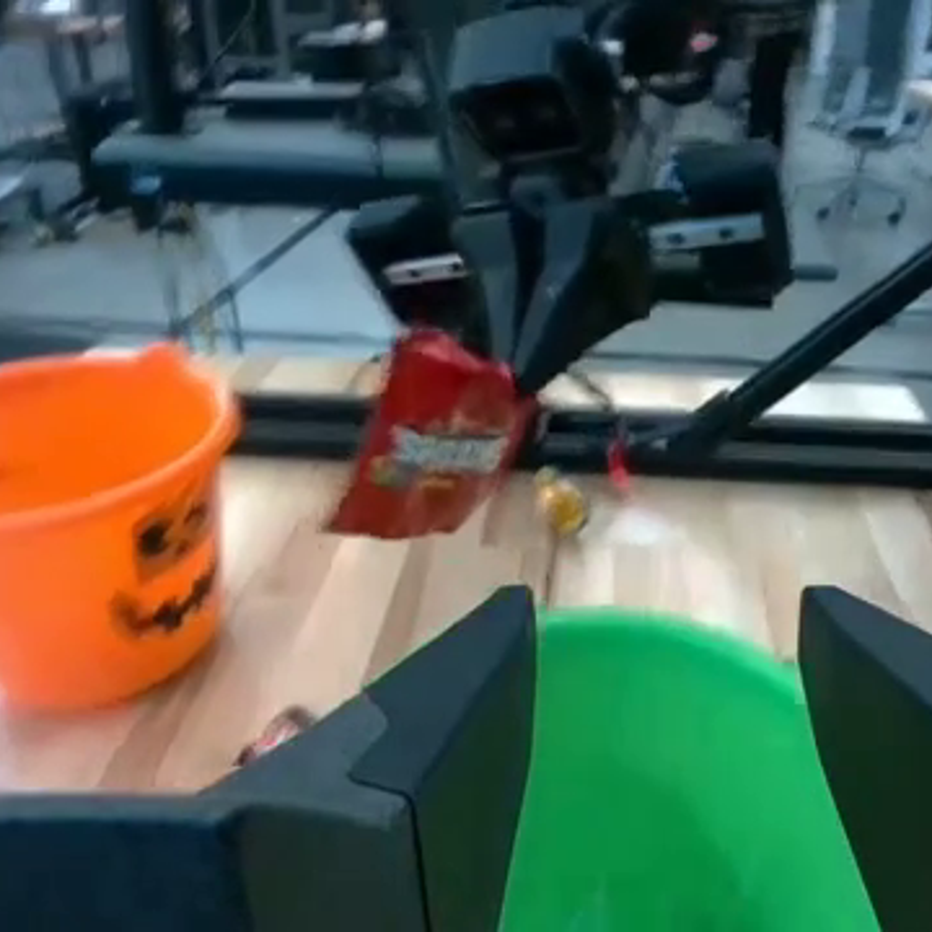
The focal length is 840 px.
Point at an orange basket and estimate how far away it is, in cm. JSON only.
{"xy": [27, 480], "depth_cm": 44.6}
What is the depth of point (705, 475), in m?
0.621
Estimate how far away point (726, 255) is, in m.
0.330
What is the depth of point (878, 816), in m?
0.084
